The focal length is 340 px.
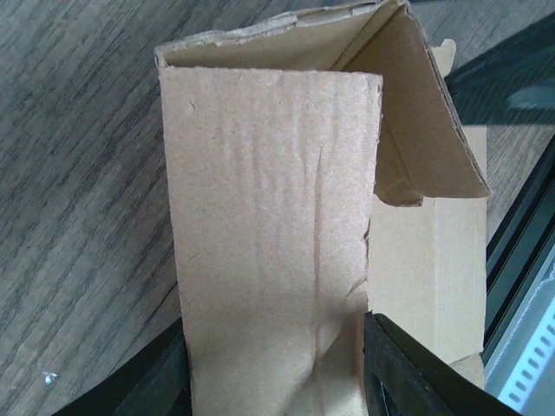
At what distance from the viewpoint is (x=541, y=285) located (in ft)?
0.903

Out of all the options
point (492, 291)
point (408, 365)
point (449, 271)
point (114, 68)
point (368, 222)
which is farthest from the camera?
point (492, 291)

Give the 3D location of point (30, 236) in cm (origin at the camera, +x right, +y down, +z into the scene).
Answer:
(-10.7, 1.1, 14.3)

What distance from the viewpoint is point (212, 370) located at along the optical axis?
78 mm

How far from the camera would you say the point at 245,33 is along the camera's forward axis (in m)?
0.067

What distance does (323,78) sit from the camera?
7.3cm

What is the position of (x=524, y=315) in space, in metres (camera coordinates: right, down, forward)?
(0.198, 0.085, 0.273)

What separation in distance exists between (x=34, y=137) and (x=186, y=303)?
116mm

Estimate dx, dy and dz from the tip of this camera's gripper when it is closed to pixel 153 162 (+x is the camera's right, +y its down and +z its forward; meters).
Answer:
(-0.060, -0.057, 0.062)

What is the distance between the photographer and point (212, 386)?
0.079 meters

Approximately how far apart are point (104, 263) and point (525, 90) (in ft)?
0.548

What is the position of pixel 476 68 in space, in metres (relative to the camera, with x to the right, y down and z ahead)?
(0.045, -0.033, 0.076)

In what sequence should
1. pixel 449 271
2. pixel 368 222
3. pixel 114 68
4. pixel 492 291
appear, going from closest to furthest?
pixel 368 222 < pixel 114 68 < pixel 449 271 < pixel 492 291

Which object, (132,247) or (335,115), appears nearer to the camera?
(335,115)

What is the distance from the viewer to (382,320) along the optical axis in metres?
0.086

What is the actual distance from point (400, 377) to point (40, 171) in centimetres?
15.4

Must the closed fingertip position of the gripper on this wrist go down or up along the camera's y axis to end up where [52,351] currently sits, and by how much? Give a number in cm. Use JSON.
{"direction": "down", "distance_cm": 2.9}

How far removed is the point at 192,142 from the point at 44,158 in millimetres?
109

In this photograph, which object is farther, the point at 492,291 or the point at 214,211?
the point at 492,291

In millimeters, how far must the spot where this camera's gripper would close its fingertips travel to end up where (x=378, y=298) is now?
104

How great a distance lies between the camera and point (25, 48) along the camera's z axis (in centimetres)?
13.4

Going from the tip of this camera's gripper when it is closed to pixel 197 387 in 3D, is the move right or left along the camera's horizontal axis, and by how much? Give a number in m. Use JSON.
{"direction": "left", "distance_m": 0.021}

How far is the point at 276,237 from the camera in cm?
7.8

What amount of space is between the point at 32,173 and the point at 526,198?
317 mm

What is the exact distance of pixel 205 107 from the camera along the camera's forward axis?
2.71 inches

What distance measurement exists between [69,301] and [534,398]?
0.370 meters

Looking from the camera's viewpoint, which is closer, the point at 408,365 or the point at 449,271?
the point at 408,365
